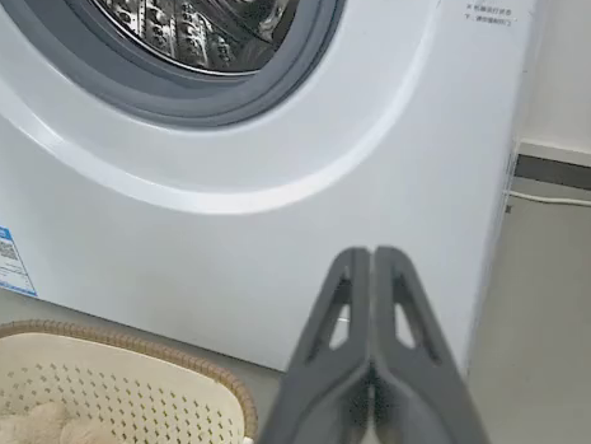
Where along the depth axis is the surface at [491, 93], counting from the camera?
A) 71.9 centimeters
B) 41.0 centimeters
B) 41.0 centimeters
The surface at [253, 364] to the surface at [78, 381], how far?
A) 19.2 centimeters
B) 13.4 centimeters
A) 19.2 centimeters
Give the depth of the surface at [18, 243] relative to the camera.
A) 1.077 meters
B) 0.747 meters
B) 0.747 meters
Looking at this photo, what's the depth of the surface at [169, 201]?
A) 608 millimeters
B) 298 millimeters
A) 608 millimeters
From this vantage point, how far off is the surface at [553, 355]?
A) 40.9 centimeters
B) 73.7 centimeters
B) 73.7 centimeters
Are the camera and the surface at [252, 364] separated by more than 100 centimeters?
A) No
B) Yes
A) No
